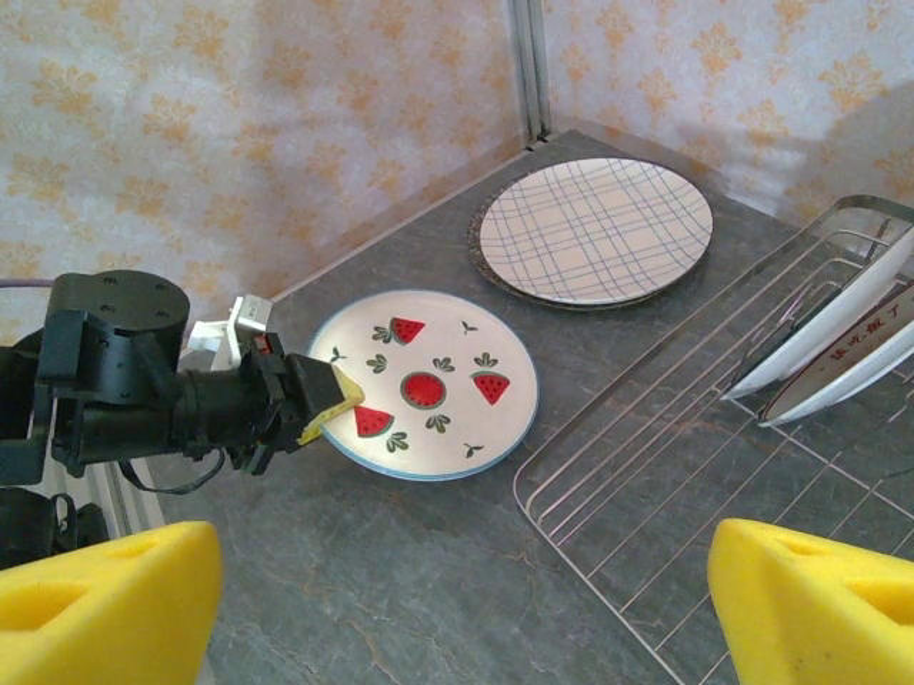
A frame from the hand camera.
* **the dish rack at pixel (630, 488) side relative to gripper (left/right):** right
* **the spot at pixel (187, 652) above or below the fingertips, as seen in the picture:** below
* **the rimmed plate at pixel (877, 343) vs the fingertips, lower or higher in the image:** higher
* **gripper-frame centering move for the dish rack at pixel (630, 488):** 0.136 meters right and 0.236 meters down
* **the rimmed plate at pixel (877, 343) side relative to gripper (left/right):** right
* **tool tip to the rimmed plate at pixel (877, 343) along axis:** 0.226 meters
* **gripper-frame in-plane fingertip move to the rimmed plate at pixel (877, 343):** 0.246 meters right and 0.074 meters down
